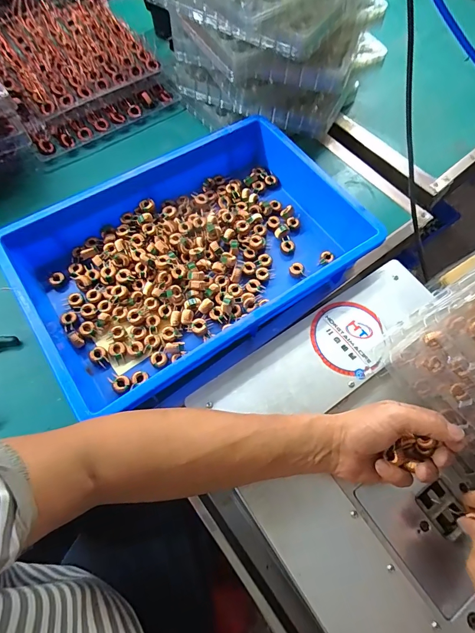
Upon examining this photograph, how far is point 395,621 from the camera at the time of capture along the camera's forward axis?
331 mm

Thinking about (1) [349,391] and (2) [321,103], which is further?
(2) [321,103]

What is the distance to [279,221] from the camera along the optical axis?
54.5 cm

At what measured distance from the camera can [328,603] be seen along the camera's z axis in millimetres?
337

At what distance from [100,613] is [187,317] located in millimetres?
314

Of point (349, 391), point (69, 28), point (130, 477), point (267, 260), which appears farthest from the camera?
point (69, 28)

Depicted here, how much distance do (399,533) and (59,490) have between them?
39.2 centimetres

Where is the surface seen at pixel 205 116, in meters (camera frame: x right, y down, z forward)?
(-0.059, -0.364, 0.642)

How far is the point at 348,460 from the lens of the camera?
0.344 m

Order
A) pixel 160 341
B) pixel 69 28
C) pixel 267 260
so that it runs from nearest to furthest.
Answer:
pixel 160 341, pixel 267 260, pixel 69 28

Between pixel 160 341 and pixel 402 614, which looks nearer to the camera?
pixel 402 614

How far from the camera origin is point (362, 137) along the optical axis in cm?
66.0

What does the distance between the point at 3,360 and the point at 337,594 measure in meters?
0.461

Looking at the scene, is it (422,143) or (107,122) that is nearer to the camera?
(107,122)

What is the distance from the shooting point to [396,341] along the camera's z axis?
0.418 meters

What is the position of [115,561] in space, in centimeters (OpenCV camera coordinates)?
(-14.9, 30.1, 43.6)

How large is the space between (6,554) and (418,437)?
0.354m

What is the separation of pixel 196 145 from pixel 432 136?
1.794 ft

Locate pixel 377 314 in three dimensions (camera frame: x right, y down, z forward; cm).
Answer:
(18.0, -0.3, 45.5)

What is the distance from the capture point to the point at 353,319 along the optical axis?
45.3 cm

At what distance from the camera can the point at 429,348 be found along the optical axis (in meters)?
0.378

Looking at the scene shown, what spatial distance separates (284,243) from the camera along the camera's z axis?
0.529m

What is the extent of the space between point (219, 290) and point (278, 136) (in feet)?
0.833
